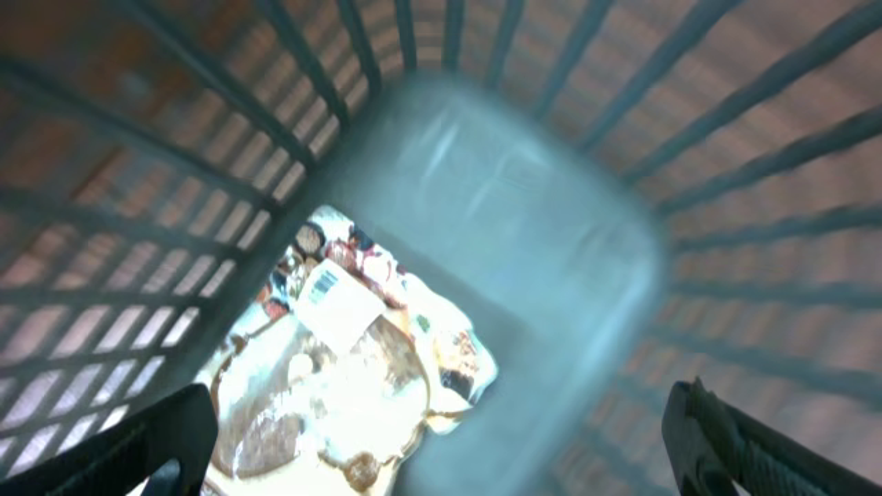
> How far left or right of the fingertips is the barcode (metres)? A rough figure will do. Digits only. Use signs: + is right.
-0.07
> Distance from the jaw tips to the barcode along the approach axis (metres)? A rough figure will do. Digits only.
0.16
